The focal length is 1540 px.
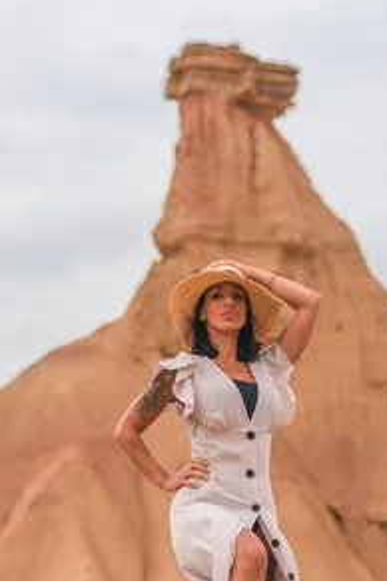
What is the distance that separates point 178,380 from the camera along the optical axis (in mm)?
7295

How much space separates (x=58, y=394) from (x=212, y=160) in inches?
292

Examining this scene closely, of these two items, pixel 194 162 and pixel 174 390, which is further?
pixel 194 162

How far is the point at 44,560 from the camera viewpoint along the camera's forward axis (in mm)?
33582

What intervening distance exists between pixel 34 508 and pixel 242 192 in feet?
33.7

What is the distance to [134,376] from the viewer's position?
3800 cm

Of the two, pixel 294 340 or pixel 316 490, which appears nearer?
pixel 294 340

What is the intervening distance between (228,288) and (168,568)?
27.0 meters

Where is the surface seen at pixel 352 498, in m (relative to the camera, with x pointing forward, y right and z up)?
(36.51, 3.76, -4.92)

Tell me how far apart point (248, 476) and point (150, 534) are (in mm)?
28300

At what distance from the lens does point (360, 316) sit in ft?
130

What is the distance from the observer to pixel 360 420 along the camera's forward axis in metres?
38.0

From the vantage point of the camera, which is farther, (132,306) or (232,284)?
(132,306)

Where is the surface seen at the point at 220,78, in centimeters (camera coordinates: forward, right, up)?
(4161, 72, 567)

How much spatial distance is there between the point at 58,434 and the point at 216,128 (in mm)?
9515

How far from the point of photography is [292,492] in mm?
34875

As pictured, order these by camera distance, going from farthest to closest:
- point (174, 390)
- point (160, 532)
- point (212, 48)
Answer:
point (212, 48) > point (160, 532) > point (174, 390)

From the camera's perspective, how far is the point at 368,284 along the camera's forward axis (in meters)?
40.4

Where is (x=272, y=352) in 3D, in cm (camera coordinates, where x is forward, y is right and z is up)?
(773, 39, -31)

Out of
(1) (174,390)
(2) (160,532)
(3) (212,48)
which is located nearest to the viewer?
(1) (174,390)

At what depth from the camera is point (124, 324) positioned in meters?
39.0

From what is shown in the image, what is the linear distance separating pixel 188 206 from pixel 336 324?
4798 mm

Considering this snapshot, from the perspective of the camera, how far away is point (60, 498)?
34.7 m
